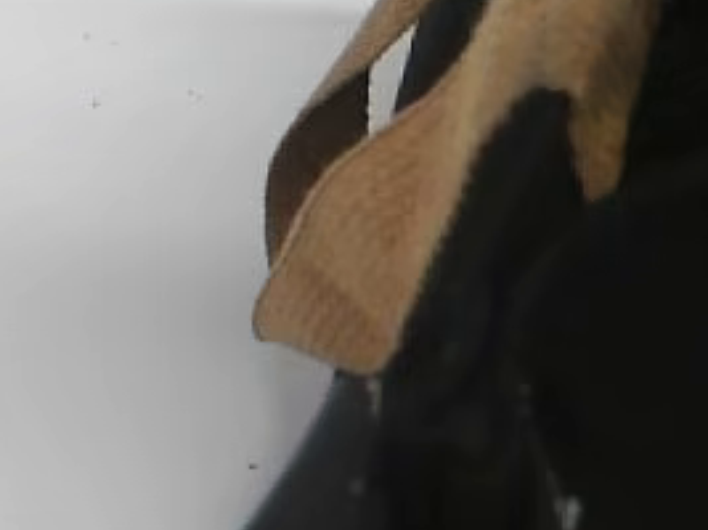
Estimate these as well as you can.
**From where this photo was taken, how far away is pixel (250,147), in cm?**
28.4 centimetres

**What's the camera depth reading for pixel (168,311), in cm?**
26.2 centimetres

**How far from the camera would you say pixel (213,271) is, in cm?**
26.6 centimetres

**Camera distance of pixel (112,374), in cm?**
25.5 centimetres

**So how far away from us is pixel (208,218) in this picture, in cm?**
27.4 centimetres

